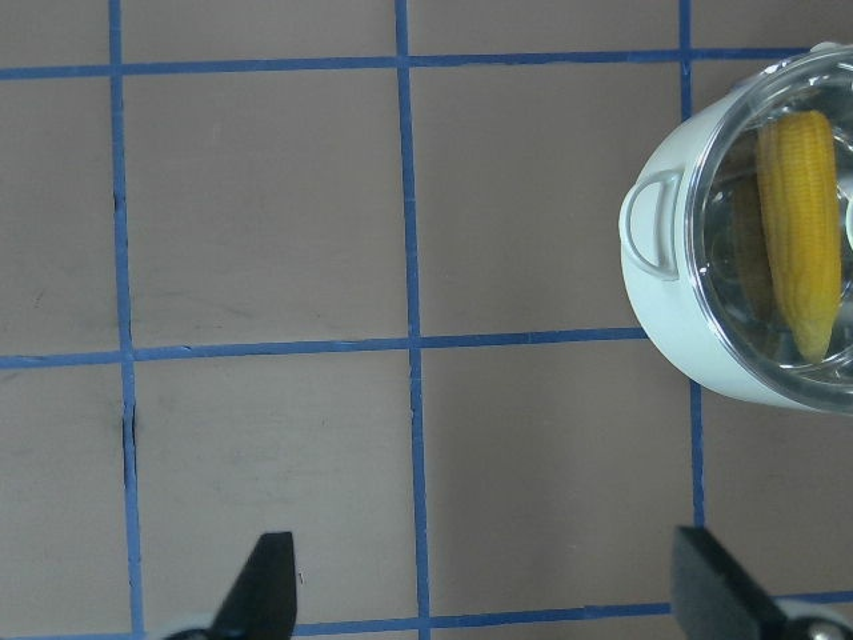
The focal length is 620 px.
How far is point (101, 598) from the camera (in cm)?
51.0
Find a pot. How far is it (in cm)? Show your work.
Position in the image: (703, 300)
Opposite edges: (735, 87), (735, 398)
Apparent size = 398 - 87 = 311 px
Physical size ~ 21.7 cm
Depth = focal length * physical size / apparent size = 620 * 21.7 / 311 = 43.3 cm
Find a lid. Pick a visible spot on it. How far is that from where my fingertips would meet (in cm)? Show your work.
Where the fingertips would meet: pixel (477, 543), depth ~ 16.0 cm
Lid: pixel (768, 223), depth ~ 45.7 cm
Ahead = object depth - fingertip depth = 45.7 - 16.0 = 29.7 cm
Right of the fingertips ~ 23.8 cm
Down from the fingertips ~ -12.9 cm
Distance = sqrt(ahead**2 + right**2 + down**2) = sqrt(29.7**2 + 23.8**2 + (-12.9)**2) = 40.2 cm
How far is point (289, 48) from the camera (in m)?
0.52
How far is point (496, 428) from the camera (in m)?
0.52
